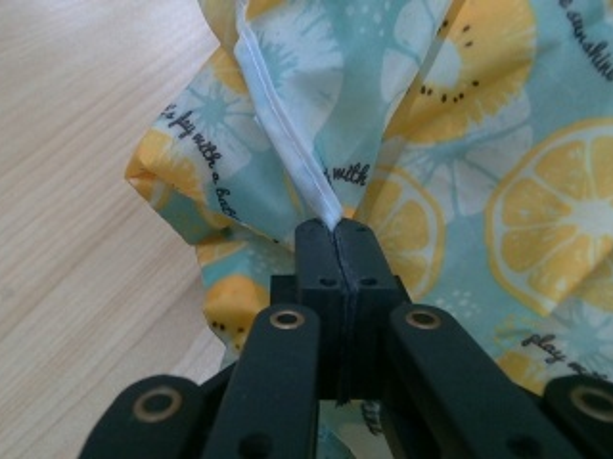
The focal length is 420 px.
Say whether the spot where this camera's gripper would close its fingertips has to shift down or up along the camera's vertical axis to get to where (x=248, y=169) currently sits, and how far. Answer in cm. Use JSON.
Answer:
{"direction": "up", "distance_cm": 2.5}

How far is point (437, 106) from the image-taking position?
0.433 ft

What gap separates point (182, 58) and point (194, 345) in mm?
177

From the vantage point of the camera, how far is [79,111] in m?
0.228

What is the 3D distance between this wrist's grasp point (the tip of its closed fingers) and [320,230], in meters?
0.011

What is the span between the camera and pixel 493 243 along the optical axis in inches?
5.06

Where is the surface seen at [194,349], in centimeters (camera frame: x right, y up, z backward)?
(-4.4, -4.7, -16.2)

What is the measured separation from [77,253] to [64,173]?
0.166 feet

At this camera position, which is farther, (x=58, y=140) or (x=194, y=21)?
(x=194, y=21)

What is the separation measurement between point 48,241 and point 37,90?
0.360ft

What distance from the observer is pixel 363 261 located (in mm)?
89

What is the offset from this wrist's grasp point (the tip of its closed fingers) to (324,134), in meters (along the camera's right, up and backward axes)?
(0.001, 0.034, -0.004)

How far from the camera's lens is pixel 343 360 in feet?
0.274

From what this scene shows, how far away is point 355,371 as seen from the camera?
0.273ft

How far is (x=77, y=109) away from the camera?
229mm

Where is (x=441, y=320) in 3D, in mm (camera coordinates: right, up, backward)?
(23, -16, -73)

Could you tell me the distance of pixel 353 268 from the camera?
0.086m

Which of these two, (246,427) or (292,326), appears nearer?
(246,427)

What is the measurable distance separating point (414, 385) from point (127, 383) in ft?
0.427

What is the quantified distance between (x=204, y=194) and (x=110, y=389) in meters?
0.090

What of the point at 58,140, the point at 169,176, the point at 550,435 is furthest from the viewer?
the point at 58,140

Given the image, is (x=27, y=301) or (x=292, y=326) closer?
(x=292, y=326)

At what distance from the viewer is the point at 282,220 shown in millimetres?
123

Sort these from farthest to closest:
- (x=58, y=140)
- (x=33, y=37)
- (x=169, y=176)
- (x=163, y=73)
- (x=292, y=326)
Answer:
(x=33, y=37), (x=163, y=73), (x=58, y=140), (x=169, y=176), (x=292, y=326)

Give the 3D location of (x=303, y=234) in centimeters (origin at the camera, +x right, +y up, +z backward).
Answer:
(-0.1, -0.1, -10.2)

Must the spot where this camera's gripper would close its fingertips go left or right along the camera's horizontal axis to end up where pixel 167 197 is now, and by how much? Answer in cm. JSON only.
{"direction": "left", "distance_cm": 4.9}

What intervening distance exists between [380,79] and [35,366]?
0.544 ft
